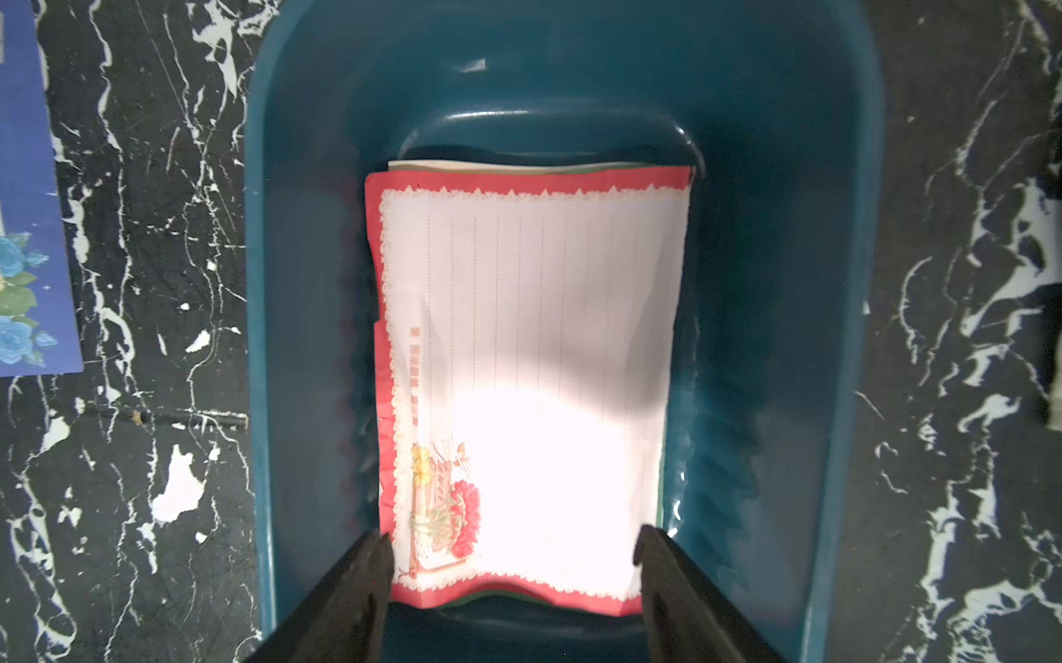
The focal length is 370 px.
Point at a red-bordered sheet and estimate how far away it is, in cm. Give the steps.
Pixel: (529, 345)
Endpoints: (523, 595), (530, 166)
Size in pixels = √((530 - 523)² + (595 - 166)²) = 429 px
Physical size ≈ 16.6 cm
Distance = focal length × physical size / size in pixels = 370 × 16.6 / 429 = 14.3 cm
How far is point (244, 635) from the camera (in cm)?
19.3
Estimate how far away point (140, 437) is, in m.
0.188
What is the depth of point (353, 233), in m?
0.141
